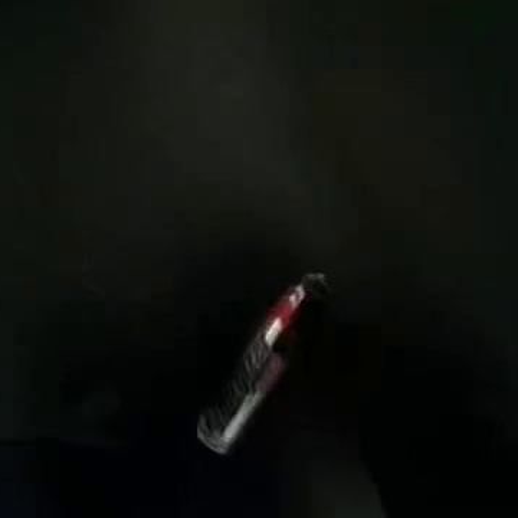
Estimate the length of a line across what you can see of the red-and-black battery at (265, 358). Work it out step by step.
Real size ≈ 4.9 cm
Edge pixels: (207, 444), (322, 274)
Size in the image = sqrt((322 - 207)^2 + (444 - 274)^2) = 205 px
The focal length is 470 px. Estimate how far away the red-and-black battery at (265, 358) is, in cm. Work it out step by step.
Distance = focal length * real size / size in the image = 470 * 4.9 / 205 = 11.2 cm
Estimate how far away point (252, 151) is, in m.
0.12
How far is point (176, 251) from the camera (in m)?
0.12
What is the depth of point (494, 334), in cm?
11.4
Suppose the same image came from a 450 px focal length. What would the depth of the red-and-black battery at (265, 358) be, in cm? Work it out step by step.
Distance = focal length * real size / size in the image = 450 * 4.9 / 205 = 10.8 cm
